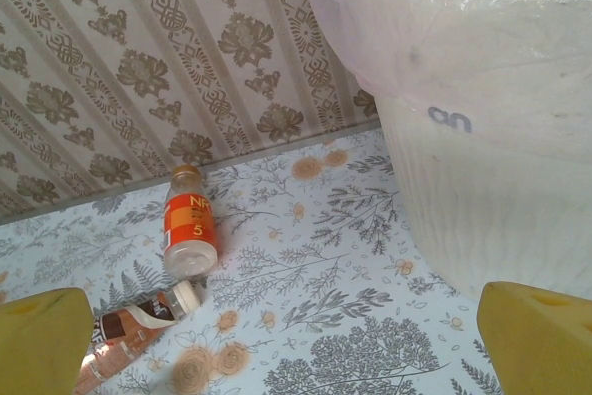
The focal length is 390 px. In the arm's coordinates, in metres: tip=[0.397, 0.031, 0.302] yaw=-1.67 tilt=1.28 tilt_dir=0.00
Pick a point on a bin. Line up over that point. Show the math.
Bin: at (487, 165)
Going straight down, the gripper lands: below the image
Gap right in the image ≈ 0.084 m
Gap up in the image ≈ 0.095 m
Image right, in the arm's axes = (cos(yaw), sin(yaw)) = (cos(-1.67), sin(-1.67)) = (-0.099, -0.995)
Image up, in the arm's axes = (-sin(yaw), cos(yaw)) = (0.995, -0.099)
Move = gap right × image right + gap up × image up = 0.084 × (-0.099, -0.995) + 0.095 × (0.995, -0.099) = (0.086, -0.093) m
Target = tip + move = (0.397, 0.031) + (0.086, -0.093) = (0.483, -0.062) m
Length of the move = √(0.086² + (-0.093)²) = 0.127 m
Lined up to begin with (within 0.02 m)? 0.127 ≥ 0.02, so no
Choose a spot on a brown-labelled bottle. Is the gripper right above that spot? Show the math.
Brown-labelled bottle: at (133, 329)
Going straight down, the gripper lands: below the image
Gap right in the image ≈ -0.231 m
Gap up in the image ≈ 0.121 m
Image right, in the arm's axes = (cos(yaw), sin(yaw)) = (cos(-1.67), sin(-1.67)) = (-0.099, -0.995)
Image up, in the arm's axes = (-sin(yaw), cos(yaw)) = (0.995, -0.099)
Move = gap right × image right + gap up × image up = -0.231 × (-0.099, -0.995) + 0.121 × (0.995, -0.099) = (0.143, 0.218) m
Target = tip + move = (0.397, 0.031) + (0.143, 0.218) = (0.540, 0.249) m
Length of the move = √(0.143² + 0.218²) = 0.261 m
Lined up (within 0.02 m)? 0.261 ≥ 0.02, so no
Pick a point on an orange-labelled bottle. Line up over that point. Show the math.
Orange-labelled bottle: at (189, 230)
Going straight down, the gripper lands: below the image
Gap right in the image ≈ -0.176 m
Gap up in the image ≈ 0.214 m
Image right, in the arm's axes = (cos(yaw), sin(yaw)) = (cos(-1.67), sin(-1.67)) = (-0.099, -0.995)
Image up, in the arm's axes = (-sin(yaw), cos(yaw)) = (0.995, -0.099)
Move = gap right × image right + gap up × image up = -0.176 × (-0.099, -0.995) + 0.214 × (0.995, -0.099) = (0.230, 0.154) m
Target = tip + move = (0.397, 0.031) + (0.230, 0.154) = (0.627, 0.185) m
Length of the move = √(0.230² + 0.154²) = 0.277 m
Lined up to begin with (within 0.02 m)? 0.277 ≥ 0.02, so no
